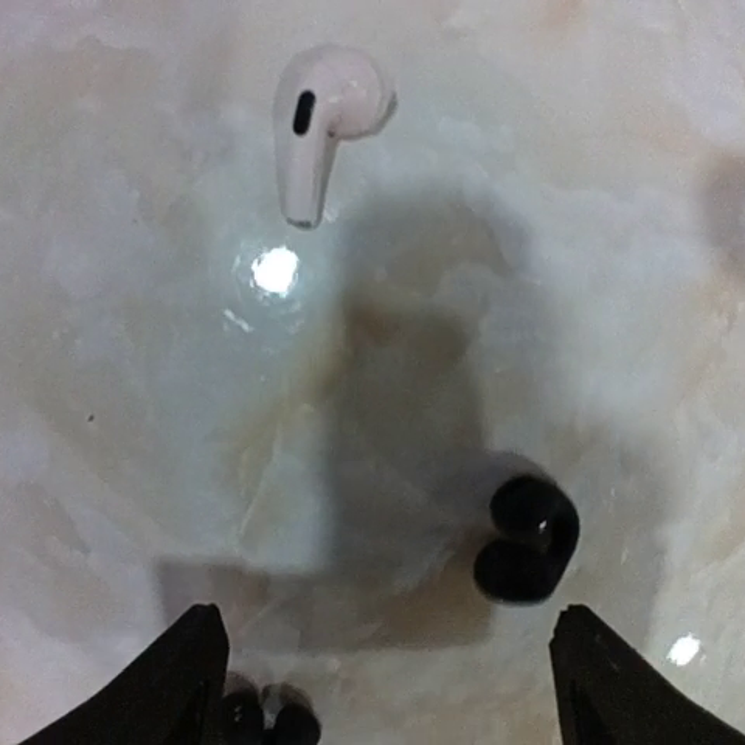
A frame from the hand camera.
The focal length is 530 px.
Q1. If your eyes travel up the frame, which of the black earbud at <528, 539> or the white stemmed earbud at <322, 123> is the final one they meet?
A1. the white stemmed earbud

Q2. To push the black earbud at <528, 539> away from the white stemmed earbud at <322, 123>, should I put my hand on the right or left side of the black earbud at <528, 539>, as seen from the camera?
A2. left

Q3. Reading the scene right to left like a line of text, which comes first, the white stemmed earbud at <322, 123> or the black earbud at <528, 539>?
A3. the black earbud

